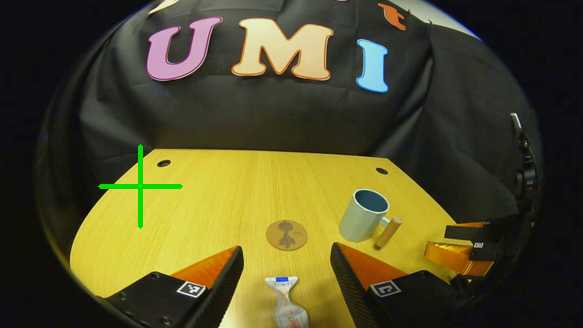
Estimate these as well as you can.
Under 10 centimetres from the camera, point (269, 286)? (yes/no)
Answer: No.
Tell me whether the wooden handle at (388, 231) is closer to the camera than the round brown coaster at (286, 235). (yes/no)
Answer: Yes.
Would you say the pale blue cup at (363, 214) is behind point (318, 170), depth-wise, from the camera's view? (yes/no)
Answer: No.
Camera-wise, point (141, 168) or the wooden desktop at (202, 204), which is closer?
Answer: The wooden desktop at (202, 204).
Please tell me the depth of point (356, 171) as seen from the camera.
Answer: 62.5 centimetres.
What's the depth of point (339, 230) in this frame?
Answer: 33.5 centimetres.
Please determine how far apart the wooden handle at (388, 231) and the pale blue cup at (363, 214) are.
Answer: 6.1 centimetres.
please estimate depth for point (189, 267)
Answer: 8.3 centimetres.
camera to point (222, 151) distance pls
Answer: 64.9 centimetres.
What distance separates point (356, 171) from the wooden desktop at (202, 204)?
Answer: 53.6 centimetres.
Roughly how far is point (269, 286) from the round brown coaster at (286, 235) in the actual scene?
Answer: 12.8 centimetres.
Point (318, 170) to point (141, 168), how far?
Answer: 64.8 centimetres.
